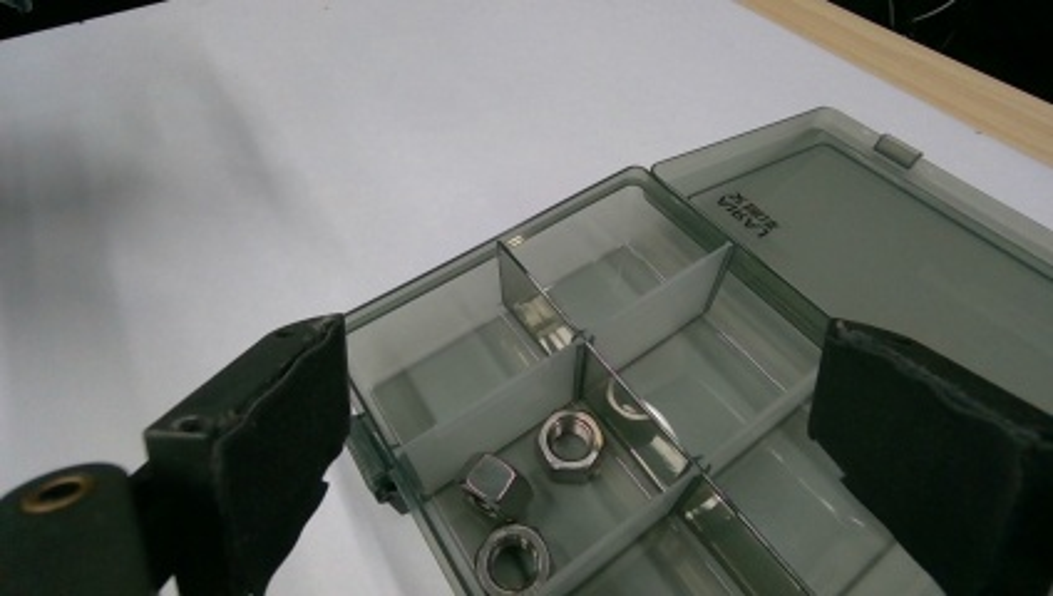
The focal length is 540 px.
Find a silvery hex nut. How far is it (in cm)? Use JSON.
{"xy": [497, 490], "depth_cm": 16.0}
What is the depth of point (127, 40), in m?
0.36
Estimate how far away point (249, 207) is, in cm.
25.9
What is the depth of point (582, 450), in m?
0.18
